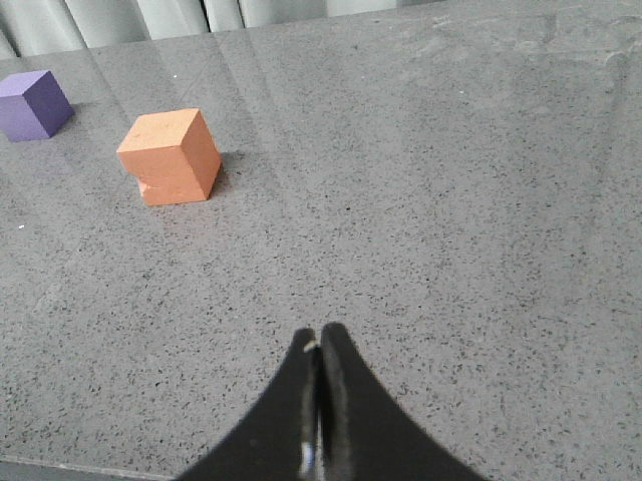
Depth to point (83, 384), please. I need it in cm. Answer in JSON. Answer: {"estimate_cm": 32.7}
Depth to point (203, 436), please. I need it in cm. Answer in JSON. Answer: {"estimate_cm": 28.4}
Depth to point (153, 269), please. I need it in cm. Answer in JSON. Answer: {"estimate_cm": 39.6}
Depth to point (119, 319), please. I need it in cm. Answer in JSON. Answer: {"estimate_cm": 36.3}
Depth to point (346, 151), please. I need it in cm. Answer in JSON. Answer: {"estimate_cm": 46.1}
Depth to point (78, 348), please. I need it in cm. Answer in JSON. Answer: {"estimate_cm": 35.0}
I'd like to know the distance between point (153, 269) and point (119, 319). I need it in cm. Answer in JSON. Answer: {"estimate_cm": 4.9}
